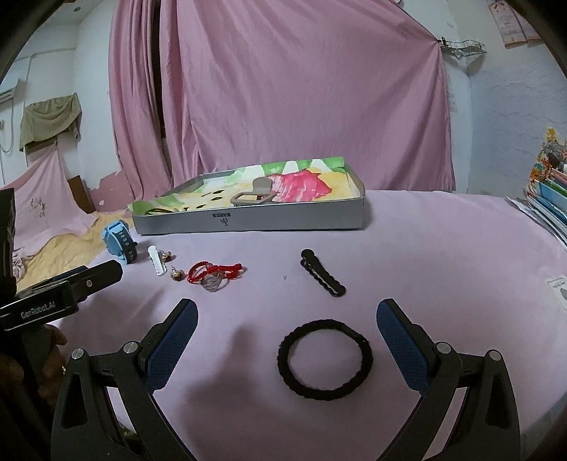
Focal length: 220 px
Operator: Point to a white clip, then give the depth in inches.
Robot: (156, 261), 8.8 inches
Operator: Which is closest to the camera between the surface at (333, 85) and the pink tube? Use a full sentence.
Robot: I can't answer that: there isn't a pink tube in the photo.
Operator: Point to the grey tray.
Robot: (291, 218)
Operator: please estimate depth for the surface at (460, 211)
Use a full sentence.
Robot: From the lens, the surface at (460, 211) is about 10.1 inches away.
